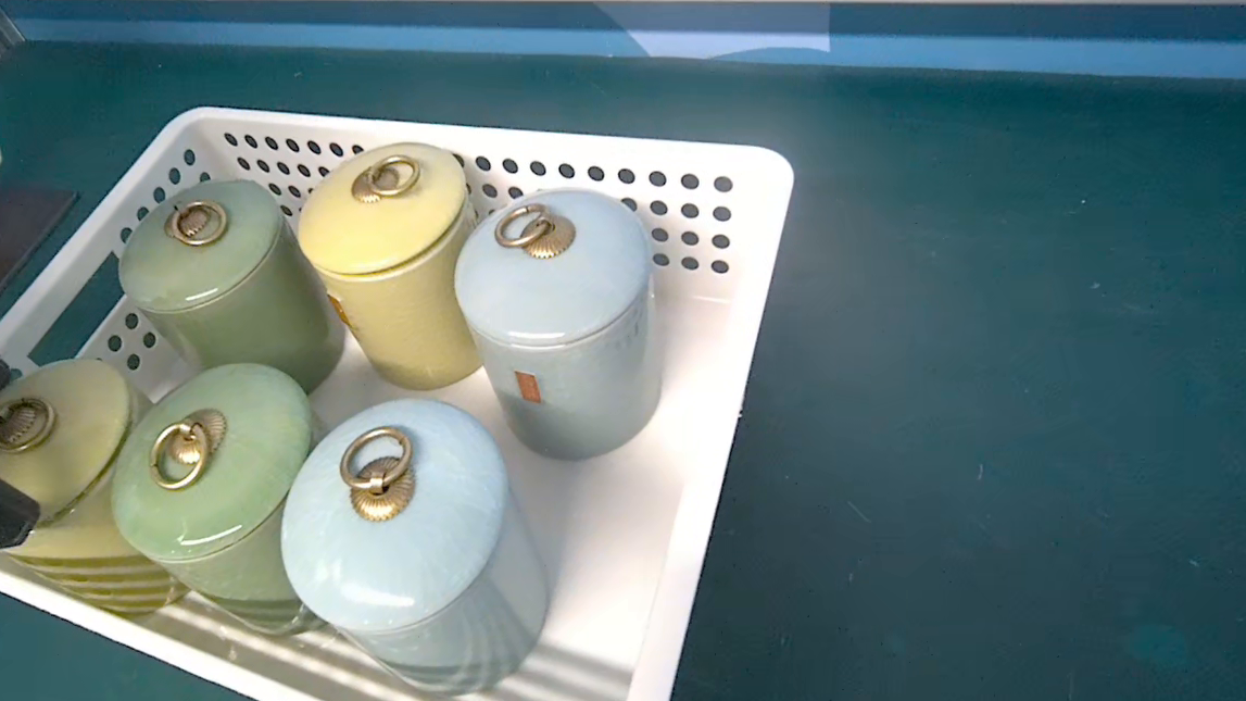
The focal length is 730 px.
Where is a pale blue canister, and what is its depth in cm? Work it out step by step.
Pixel: (411, 555)
Opposite edges: (300, 596), (518, 512)
Size in pixels = sqrt((518 - 300)**2 + (596 - 512)**2) = 234 px
Real size ~ 7.6 cm
Depth = focal length * real size / size in pixels = 730 * 7.6 / 234 = 23.7 cm
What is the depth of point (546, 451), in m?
0.342
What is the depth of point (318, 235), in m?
0.330
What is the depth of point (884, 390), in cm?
33.9
